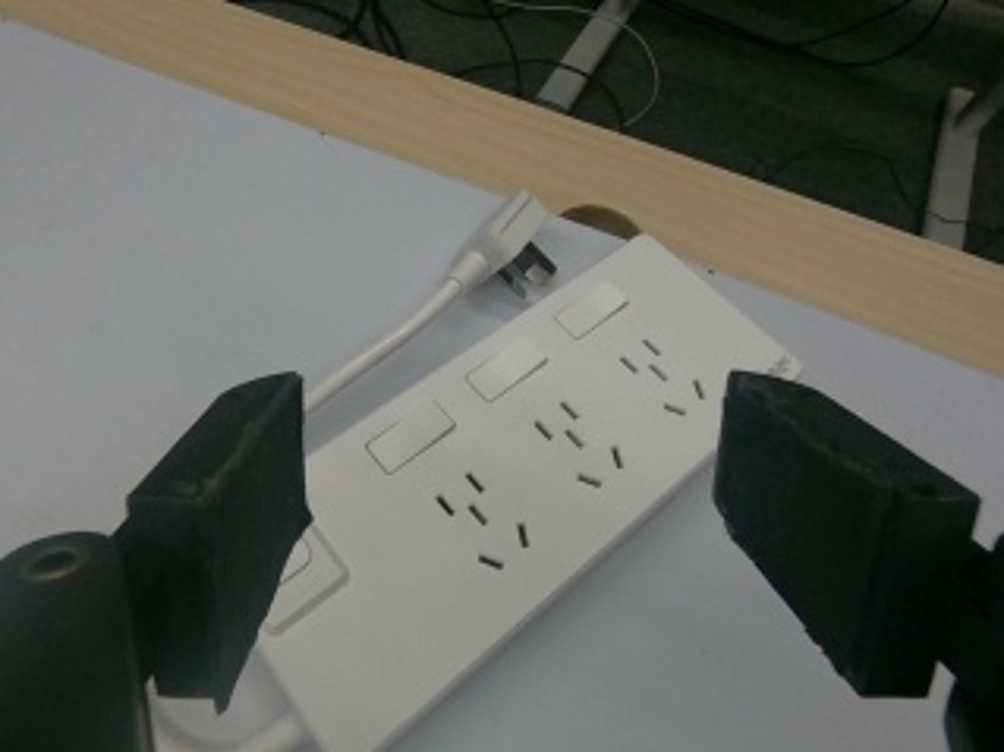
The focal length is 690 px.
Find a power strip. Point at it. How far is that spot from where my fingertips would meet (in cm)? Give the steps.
Where the fingertips would meet: at (503, 416), depth ~ 11.2 cm
Power strip: at (492, 479), depth ~ 22.7 cm
Ahead = object depth - fingertip depth = 22.7 - 11.2 = 11.5 cm
Right of the fingertips ~ 0.6 cm
Down from the fingertips ~ 2.8 cm
Straight-line distance = sqrt(ahead**2 + right**2 + down**2) = sqrt(11.5**2 + 0.6**2 + 2.8**2) = 11.9 cm
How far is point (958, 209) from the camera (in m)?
1.231
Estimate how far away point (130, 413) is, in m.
0.261
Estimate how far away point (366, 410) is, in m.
0.265
